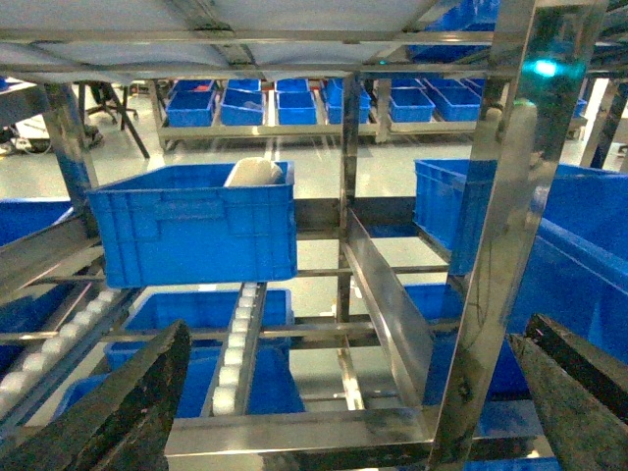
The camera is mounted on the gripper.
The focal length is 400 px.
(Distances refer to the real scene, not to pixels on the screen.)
Prompt: How much distance lies between the spot at pixel (x=344, y=309) and the spot at pixel (x=105, y=207), point to point?
Response: roughly 29.5 inches

Prompt: Quick one: depth of the spot at pixel (x=464, y=404)?
Response: It's roughly 13.1 inches from the lens.

Prompt: the spot at pixel (x=560, y=437) vs the spot at pixel (x=105, y=207), which is further away
Response: The spot at pixel (x=105, y=207).

Prompt: Depth reading at the spot at pixel (x=344, y=309)?
Response: Estimated at 46.6 inches.

Prompt: distance the spot at pixel (x=51, y=215) and the spot at pixel (x=464, y=404)
Response: It's about 44.9 inches.

Prompt: So is the spot at pixel (x=51, y=215) further from the camera than 70 inches, would you say? Write 1 for yes and 0 for no.
Response: 0

Prompt: Does the spot at pixel (x=164, y=303) lie beyond 70 inches of the camera? Write 1 for yes and 0 for no.
Response: 0

Prompt: What's the spatial distance between the spot at pixel (x=164, y=303) and the spot at pixel (x=560, y=437)?
Response: About 47.7 inches.

